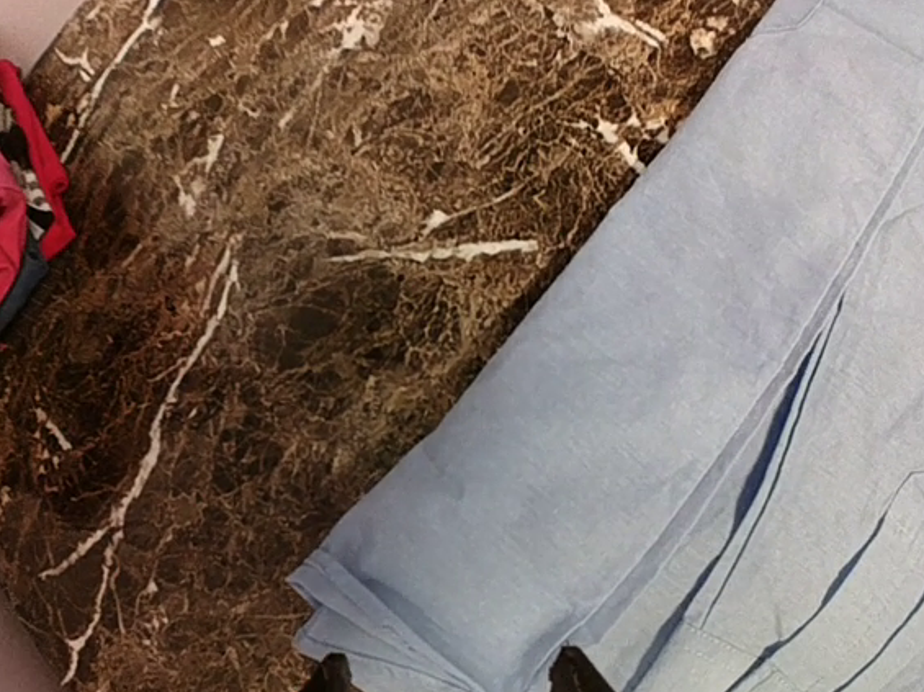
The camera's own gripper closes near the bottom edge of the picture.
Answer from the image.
For the cloth located at 704,478, what's the left/right correction for the gripper? [centimeters] Round it. Right: 9 centimetres
The fabric located at 49,170 within 14 centimetres of the fingers' ends? (yes/no) No
In the direction the gripper is pointing, how far off is the cloth located at 704,478? [centimeters] Round it. 9 centimetres
